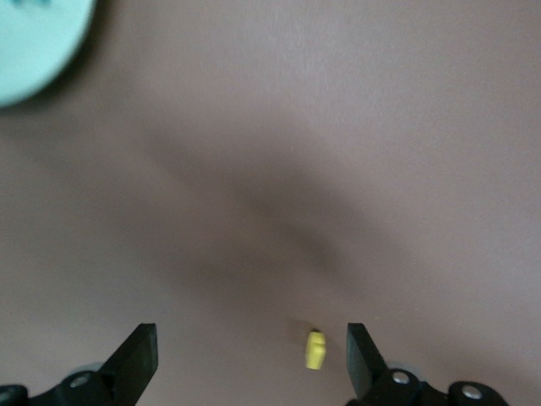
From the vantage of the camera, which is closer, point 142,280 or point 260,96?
point 260,96

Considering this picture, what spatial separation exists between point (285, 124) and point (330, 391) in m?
0.238

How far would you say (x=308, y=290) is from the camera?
267 mm

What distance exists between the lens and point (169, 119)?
23.4 centimetres

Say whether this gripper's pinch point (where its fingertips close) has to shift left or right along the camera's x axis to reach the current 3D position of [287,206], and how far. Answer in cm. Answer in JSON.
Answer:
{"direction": "right", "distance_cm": 2.1}

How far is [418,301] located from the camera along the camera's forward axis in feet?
0.869

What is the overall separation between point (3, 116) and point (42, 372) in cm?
23.3

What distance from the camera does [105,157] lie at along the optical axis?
0.244 m

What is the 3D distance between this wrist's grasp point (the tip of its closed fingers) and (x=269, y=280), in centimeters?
10.2

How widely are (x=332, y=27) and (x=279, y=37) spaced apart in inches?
1.39

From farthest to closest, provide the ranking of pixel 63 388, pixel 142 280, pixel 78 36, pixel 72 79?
pixel 142 280 > pixel 72 79 > pixel 78 36 > pixel 63 388

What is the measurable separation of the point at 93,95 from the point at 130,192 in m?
0.074

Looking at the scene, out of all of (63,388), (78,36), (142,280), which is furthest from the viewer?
(142,280)

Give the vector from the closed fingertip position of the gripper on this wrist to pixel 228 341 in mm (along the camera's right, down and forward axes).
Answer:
(-28, 55, 121)

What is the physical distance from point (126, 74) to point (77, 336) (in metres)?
0.230

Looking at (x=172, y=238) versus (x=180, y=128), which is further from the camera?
(x=172, y=238)

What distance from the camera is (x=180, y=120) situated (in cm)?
23.4

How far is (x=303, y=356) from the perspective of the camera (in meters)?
0.286

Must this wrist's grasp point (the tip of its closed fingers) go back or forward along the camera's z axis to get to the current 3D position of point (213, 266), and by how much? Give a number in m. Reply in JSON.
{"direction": "forward", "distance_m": 0.101}

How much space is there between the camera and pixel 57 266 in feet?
0.896

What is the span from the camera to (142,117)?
235 millimetres

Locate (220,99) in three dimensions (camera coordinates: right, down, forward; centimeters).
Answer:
(-3.7, -7.5, 22.9)

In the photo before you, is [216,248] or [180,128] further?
[216,248]

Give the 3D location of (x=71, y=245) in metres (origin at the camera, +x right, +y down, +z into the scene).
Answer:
(-0.165, 0.032, 0.267)

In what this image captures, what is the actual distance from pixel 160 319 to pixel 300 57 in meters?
0.238

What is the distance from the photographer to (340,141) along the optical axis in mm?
232

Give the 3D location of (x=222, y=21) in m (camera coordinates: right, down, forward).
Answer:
(-0.033, -0.122, 0.215)
